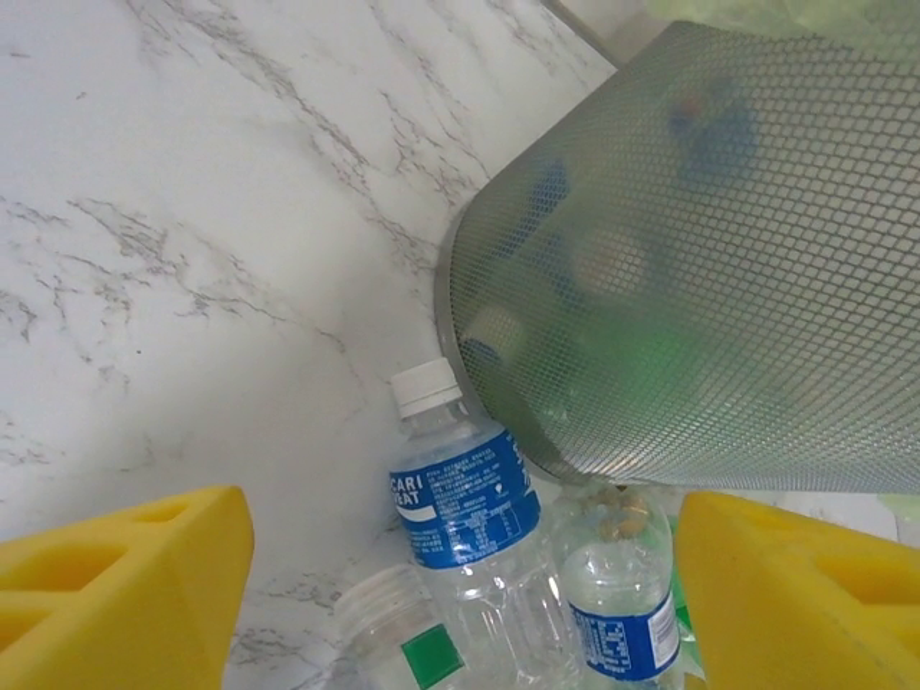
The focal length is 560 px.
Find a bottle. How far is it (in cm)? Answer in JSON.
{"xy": [467, 503], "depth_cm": 24.2}
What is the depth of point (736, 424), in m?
0.207
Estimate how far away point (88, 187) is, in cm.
23.7
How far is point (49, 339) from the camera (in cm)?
21.7
